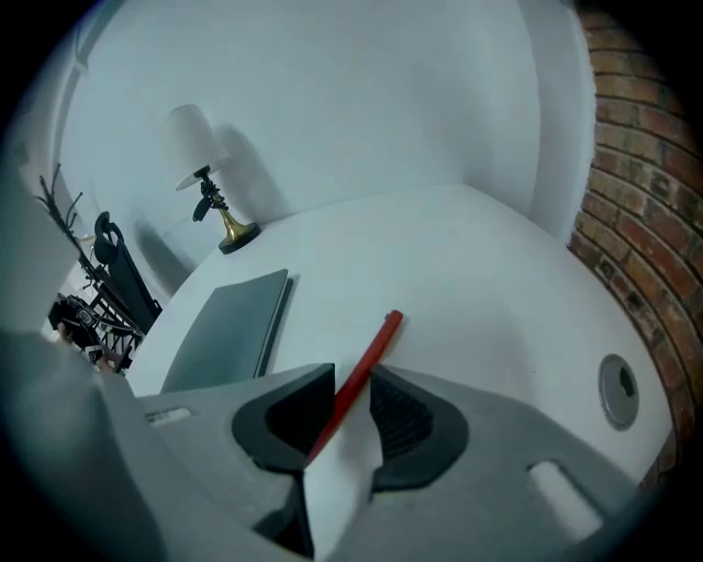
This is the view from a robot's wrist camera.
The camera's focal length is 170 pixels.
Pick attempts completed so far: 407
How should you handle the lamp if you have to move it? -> Hold it upright by its stem, gently
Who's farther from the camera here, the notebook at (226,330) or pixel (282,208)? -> Pixel (282,208)
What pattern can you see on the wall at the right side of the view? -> Rows of bricks with mortar lines
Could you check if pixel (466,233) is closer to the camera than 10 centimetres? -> No
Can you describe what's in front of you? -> A white desk against a white wall holds a lamp, a grey-green notebook or folder and a red stick-like object between my gripper's fingers, with a brick wall on the right.
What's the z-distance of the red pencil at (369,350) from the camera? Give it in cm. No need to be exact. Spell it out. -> Thirteen centimetres
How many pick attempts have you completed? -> 407 pick attempts
